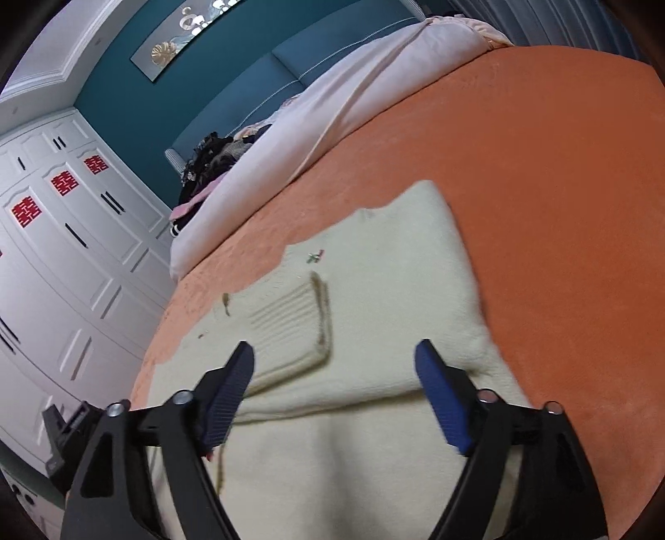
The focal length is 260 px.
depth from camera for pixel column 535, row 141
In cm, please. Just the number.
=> 19.2
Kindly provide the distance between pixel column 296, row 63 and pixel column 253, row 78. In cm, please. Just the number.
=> 27.7
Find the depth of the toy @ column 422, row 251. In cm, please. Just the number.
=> No toy visible
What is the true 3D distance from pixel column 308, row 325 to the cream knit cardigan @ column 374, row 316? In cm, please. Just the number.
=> 5.7
